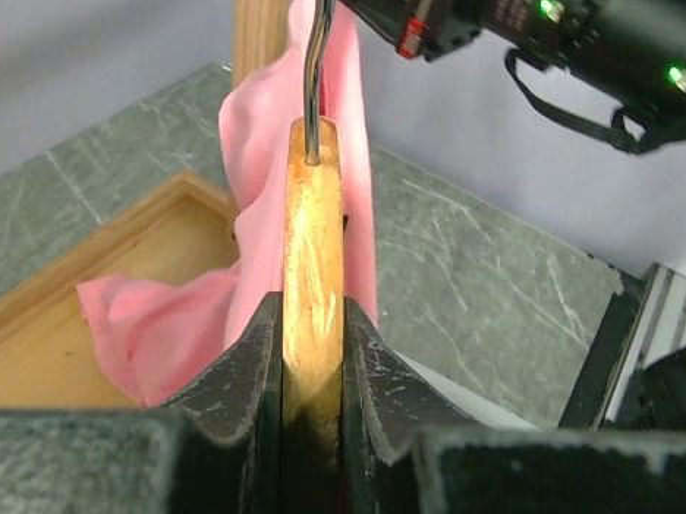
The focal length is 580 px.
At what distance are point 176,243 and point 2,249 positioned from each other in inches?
7.58

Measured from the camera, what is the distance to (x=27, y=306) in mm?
550

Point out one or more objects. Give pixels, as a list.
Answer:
- wooden hanger [312,262]

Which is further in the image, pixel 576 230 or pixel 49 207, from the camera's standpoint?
pixel 576 230

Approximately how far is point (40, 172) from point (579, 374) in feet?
2.280

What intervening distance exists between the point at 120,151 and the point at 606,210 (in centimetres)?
65.6

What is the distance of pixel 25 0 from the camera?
0.614 meters

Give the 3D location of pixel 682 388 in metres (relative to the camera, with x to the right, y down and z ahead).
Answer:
(0.279, 0.108, 0.483)

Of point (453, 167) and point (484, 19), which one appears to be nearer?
point (484, 19)

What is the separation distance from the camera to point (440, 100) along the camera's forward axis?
2.647ft

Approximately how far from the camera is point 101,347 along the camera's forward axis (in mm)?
563

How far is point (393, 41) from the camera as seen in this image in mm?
292

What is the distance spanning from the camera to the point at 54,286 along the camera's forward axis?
56.8cm

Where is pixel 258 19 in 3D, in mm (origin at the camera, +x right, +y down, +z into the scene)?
(-68, -190, 450)

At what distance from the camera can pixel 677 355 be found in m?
0.500

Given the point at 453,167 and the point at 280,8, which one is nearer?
the point at 280,8

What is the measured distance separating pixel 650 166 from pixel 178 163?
601 mm

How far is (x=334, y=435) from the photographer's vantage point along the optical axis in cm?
10.6
